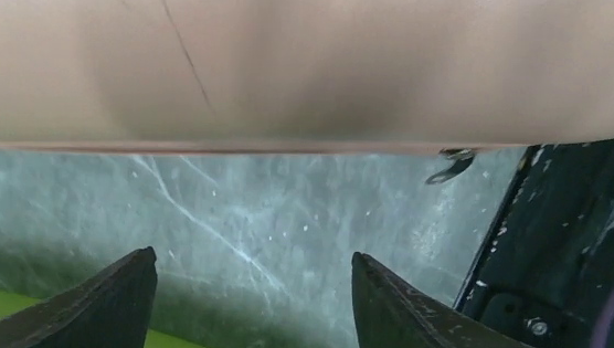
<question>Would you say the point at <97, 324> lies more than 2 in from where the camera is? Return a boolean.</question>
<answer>True</answer>
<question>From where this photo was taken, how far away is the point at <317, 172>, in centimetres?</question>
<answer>33 cm</answer>
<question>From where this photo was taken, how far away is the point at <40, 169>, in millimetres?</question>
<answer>329 mm</answer>
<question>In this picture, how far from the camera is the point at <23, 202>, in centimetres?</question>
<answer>33 cm</answer>
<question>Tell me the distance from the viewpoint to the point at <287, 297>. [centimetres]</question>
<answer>34 cm</answer>
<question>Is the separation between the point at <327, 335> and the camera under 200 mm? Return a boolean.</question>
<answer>False</answer>
